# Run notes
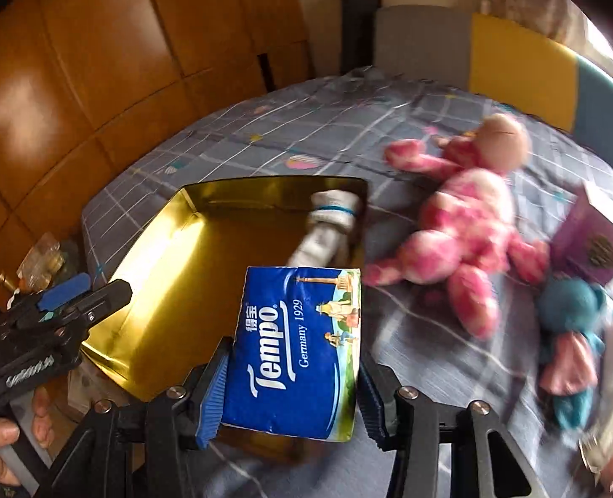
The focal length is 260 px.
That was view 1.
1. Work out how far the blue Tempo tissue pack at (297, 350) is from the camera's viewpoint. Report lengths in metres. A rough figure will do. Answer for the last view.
0.09 m.
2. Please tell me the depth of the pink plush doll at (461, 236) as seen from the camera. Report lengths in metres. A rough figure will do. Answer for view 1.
0.19 m.
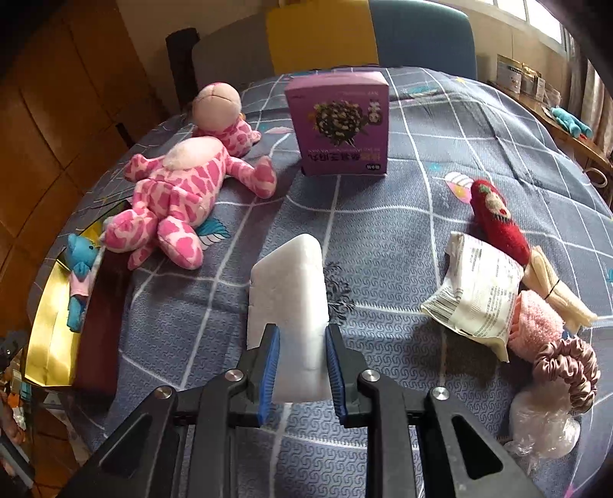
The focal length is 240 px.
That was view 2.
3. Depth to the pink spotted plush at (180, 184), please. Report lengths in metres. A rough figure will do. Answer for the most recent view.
0.21 m.
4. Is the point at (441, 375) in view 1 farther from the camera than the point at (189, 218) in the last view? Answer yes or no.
No.
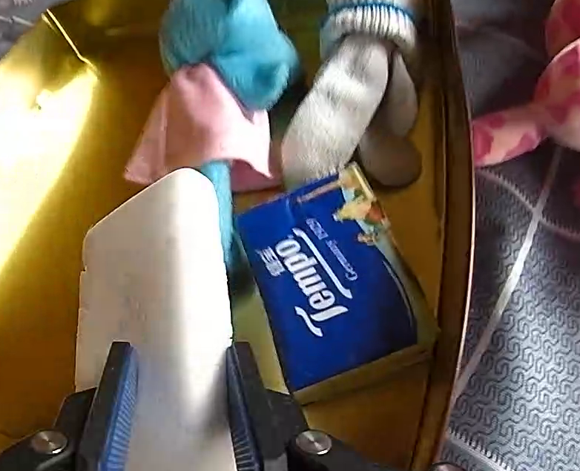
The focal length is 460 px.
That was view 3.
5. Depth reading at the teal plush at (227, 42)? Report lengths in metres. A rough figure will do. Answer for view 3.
0.19 m.
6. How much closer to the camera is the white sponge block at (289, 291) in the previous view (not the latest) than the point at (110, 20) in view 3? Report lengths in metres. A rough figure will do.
0.16 m.
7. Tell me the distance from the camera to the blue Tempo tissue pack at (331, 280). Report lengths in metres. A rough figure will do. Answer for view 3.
0.15 m.
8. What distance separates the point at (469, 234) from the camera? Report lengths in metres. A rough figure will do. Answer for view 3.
0.12 m.
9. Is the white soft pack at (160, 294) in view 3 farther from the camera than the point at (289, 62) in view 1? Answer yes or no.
No.
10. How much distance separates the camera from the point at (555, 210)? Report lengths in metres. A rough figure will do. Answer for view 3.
0.18 m.
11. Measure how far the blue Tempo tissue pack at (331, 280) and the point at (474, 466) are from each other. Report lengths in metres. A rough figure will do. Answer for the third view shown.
0.08 m.
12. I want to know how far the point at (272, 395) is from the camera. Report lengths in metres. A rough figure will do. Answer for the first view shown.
0.09 m.
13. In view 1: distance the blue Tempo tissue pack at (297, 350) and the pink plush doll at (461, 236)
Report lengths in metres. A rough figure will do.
0.17 m.
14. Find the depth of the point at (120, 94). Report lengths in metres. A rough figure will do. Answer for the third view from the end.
0.58 m.
